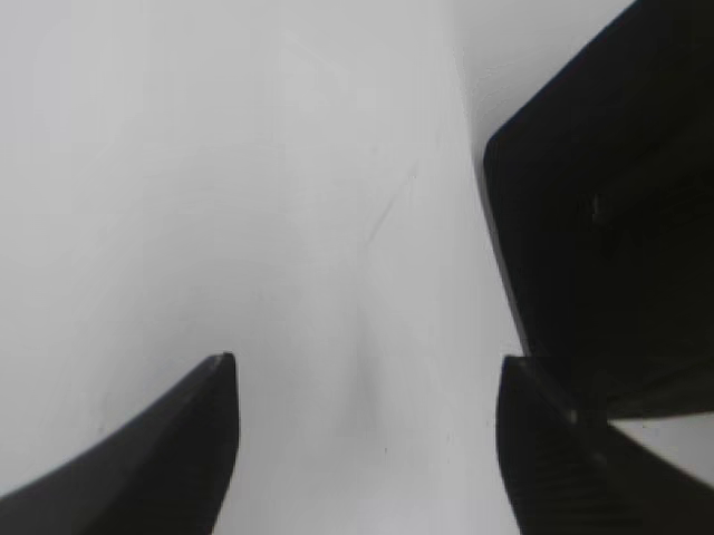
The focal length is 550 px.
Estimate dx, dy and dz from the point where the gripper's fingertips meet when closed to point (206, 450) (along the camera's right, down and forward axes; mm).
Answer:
(-30, 3, -21)

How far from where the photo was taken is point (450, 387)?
0.28 meters

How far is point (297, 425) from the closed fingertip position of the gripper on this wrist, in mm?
157

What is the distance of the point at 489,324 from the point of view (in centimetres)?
29.8

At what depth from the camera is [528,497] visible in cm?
10.1

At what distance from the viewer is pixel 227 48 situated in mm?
358

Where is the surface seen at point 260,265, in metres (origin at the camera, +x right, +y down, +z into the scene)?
(-0.054, 0.008, 0.297)

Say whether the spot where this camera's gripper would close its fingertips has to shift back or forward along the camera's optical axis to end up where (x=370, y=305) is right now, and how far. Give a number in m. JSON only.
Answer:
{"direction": "forward", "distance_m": 0.173}

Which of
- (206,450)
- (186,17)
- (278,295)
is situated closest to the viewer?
(206,450)

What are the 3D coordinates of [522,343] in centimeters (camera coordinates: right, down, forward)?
(8.7, 5.0, 29.7)

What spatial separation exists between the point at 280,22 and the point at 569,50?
19.9cm

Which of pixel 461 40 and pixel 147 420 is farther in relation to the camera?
pixel 461 40

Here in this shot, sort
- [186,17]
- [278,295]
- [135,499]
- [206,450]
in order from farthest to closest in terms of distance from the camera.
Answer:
[186,17] > [278,295] > [206,450] > [135,499]

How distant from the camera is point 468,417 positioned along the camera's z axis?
10.83 inches

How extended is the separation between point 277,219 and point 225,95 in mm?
94

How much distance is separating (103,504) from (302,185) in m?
0.27

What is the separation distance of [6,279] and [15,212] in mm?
37

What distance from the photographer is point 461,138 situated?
348 mm

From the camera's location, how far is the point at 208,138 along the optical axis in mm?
330

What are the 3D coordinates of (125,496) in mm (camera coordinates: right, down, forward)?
(-29, 30, 68)

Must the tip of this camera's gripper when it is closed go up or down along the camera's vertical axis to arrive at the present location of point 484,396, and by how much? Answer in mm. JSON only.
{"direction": "down", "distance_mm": 42}

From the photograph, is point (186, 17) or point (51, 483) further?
point (186, 17)

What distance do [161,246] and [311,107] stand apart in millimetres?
127

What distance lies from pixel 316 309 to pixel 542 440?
7.95 inches

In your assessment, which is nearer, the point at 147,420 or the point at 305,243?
the point at 147,420

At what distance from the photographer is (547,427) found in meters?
0.09

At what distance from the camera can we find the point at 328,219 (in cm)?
31.3
